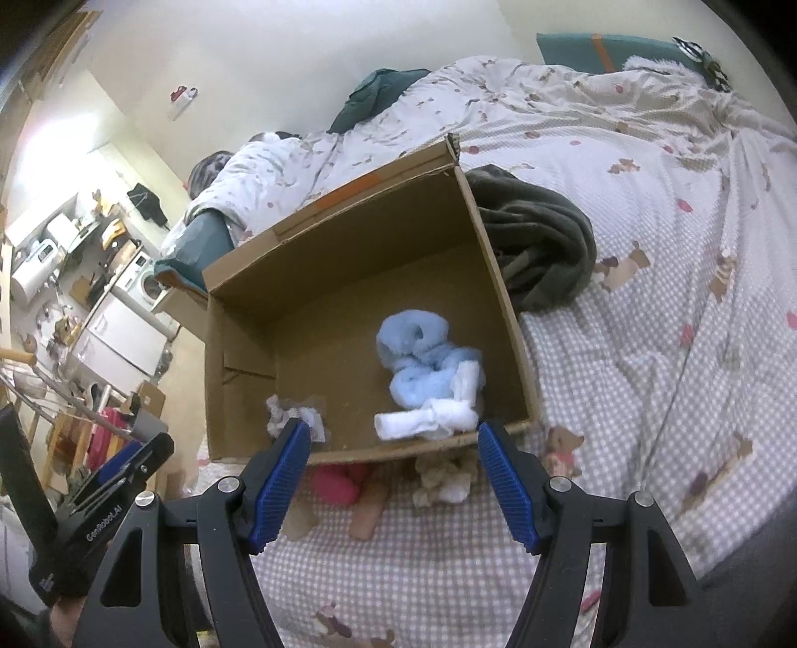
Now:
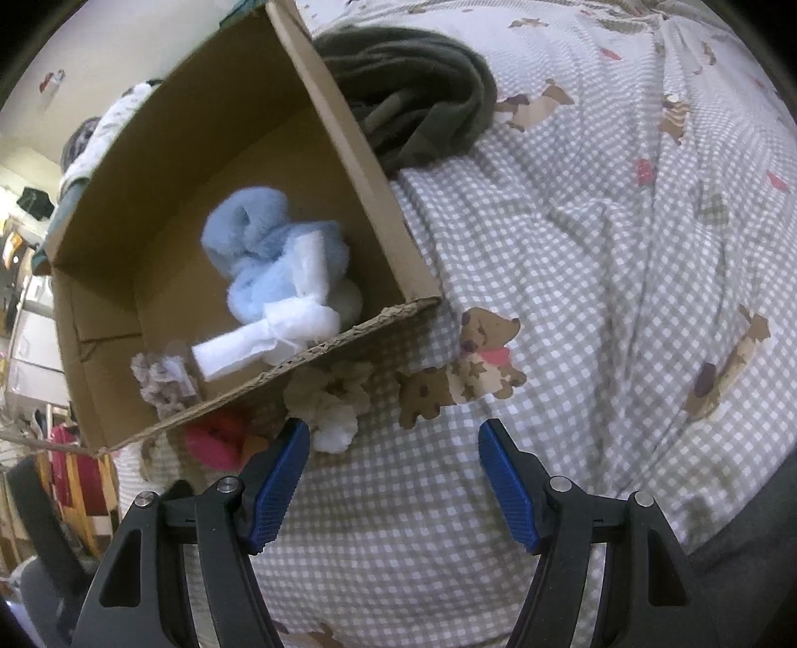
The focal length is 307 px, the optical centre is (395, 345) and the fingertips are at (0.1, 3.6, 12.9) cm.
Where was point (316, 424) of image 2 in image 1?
[442, 482]
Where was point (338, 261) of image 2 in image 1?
[482, 382]
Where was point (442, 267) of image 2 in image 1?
[541, 394]
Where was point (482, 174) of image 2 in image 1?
[577, 325]
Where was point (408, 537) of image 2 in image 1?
[486, 565]
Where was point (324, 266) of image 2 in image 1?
[476, 385]
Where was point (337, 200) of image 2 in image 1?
[477, 332]
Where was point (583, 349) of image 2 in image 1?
[620, 458]
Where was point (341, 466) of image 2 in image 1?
[447, 516]
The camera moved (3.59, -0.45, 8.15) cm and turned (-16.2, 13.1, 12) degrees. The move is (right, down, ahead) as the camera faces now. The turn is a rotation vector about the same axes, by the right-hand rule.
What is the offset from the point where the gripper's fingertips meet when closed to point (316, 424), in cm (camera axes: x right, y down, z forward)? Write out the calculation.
In image 1: (442, 482)
Lens distortion: too large to triangulate
Estimated depth ~ 13.7 cm
Right of the camera ~ -3.7 cm
Down from the camera ~ 3.7 cm
Offset = (right, down, depth) - fingertips = (-3.7, 3.7, 13.7) - (0.1, 3.6, 12.9) = (-3.8, 0.1, 0.8) cm
Between the fingers? maybe
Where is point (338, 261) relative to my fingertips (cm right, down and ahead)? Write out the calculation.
In image 1: (482, 382)
Lens distortion: small
With the camera's turn undone = (482, 382) rotated by (16.2, -13.1, -12) degrees = (407, 284)
Shift in x = 407 - 338 = 69 px
Pixels from centre = 407 - 395 = 12 px
Depth = (focal length * move right - pixels from centre * move ahead) / shift = (307 * 3.59 - 12 * 8.15) / 69 = (1102.13 - 97.8) / 69 = 1004.33 / 69 = 14.6 cm
Right of the camera ~ -2.8 cm
Down from the camera ~ -4.1 cm
Offset = (right, down, depth) - fingertips = (-2.8, -4.1, 14.6) - (0.1, 3.6, 12.9) = (-2.9, -7.7, 1.7) cm
Between the fingers? no
